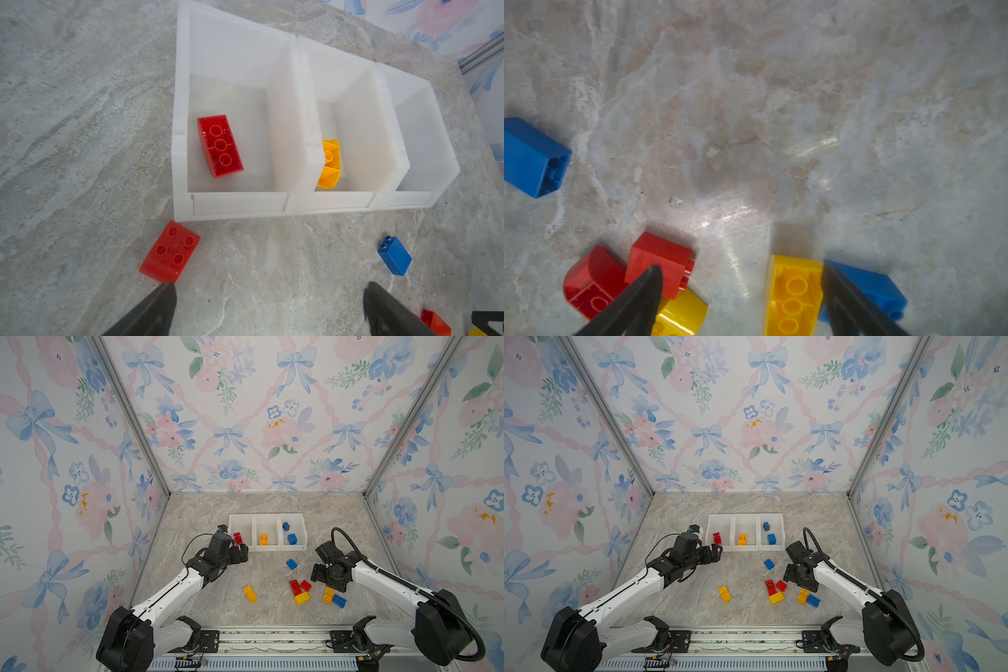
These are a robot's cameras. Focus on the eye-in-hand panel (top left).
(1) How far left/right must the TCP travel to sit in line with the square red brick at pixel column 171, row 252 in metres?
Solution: 0.085 meters left
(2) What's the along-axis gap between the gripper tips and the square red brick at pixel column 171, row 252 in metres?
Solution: 0.068 meters
